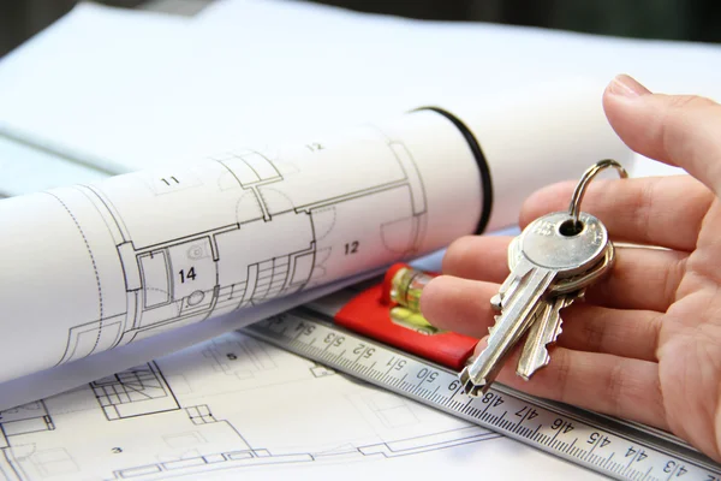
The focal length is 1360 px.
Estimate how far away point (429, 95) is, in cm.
50.7
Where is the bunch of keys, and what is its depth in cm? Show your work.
Pixel: (542, 285)
Edges: (480, 393), (617, 162)
Span in the image = sqrt((617 - 480)^2 + (393 - 162)^2) = 269 px
Actual span: about 6.8 cm
Distance = focal length * actual span / span in the image = 1360 * 6.8 / 269 = 34.4 cm
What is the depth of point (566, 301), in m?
0.344
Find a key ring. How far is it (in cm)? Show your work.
Pixel: (585, 183)
Edges: (568, 214), (612, 159)
Span in the image = sqrt((612 - 568)^2 + (214 - 159)^2) = 70 px
Actual span: about 1.9 cm
Distance = focal length * actual span / span in the image = 1360 * 1.9 / 70 = 36.9 cm
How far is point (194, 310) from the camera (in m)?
0.359
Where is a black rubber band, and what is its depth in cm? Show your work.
Pixel: (478, 161)
Edges: (447, 111), (487, 225)
Span in the image = sqrt((487 - 447)^2 + (225 - 111)^2) = 121 px
Actual span: about 3.5 cm
Distance = focal length * actual span / span in the image = 1360 * 3.5 / 121 = 39.3 cm
